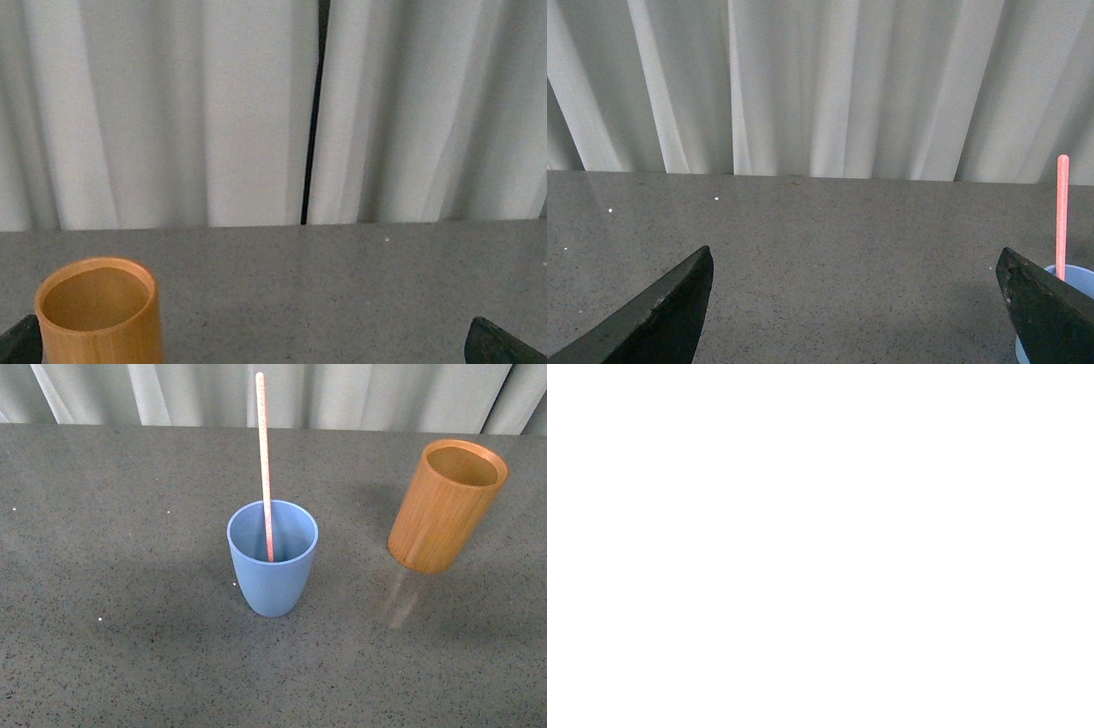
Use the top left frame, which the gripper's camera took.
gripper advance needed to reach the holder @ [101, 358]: 0.154 metres
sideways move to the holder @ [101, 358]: 0.070 metres to the left
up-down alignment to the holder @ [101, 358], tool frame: 0.165 metres down
